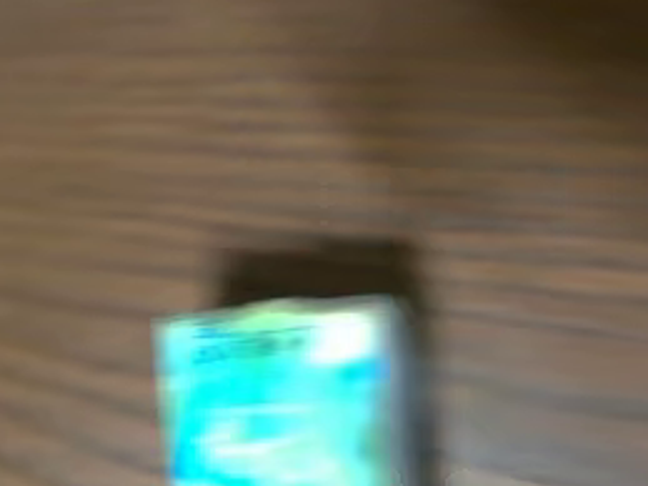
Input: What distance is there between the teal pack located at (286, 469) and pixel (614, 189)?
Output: approx. 9.3cm
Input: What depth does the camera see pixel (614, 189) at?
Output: approx. 18.6cm
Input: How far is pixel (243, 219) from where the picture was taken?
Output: approx. 20.6cm
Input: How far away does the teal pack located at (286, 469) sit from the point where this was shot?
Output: approx. 16.8cm
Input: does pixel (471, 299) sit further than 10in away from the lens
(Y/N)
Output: N
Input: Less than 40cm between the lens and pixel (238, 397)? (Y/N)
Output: Y
